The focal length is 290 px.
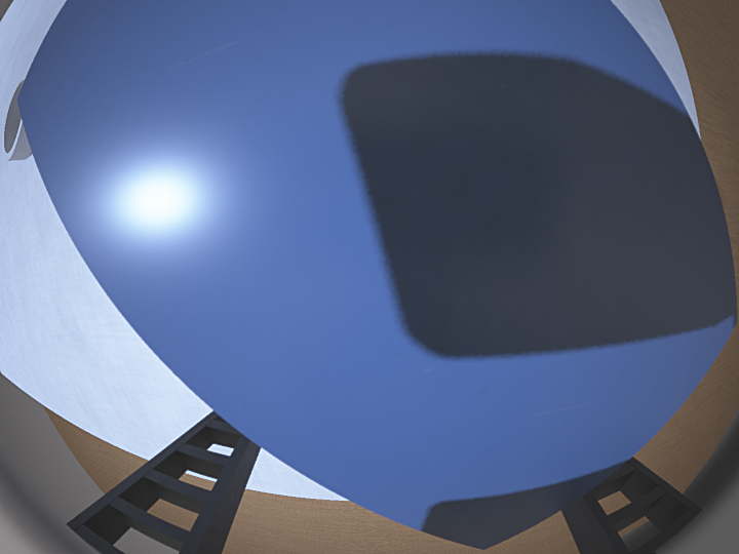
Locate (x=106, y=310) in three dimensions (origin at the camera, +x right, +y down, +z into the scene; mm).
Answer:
(-194, 25, 149)

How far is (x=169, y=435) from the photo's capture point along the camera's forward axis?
0.177 meters

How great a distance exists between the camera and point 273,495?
136.1 centimetres

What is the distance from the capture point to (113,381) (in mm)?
169

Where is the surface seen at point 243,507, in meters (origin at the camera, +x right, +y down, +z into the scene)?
(-0.899, 1.648, 1.461)

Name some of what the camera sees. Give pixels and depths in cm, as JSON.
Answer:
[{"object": "box", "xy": [396, 234], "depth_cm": 2.6}]

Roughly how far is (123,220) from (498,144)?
0.145 feet

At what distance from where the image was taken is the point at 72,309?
0.154m

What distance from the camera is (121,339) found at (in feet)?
0.505

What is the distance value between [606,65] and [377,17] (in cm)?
2.7

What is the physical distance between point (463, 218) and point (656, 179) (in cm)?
2.8

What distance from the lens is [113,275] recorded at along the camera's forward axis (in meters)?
0.030

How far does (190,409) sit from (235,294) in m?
0.200

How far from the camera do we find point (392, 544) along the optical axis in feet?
4.848

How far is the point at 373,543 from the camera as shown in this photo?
1.484 meters
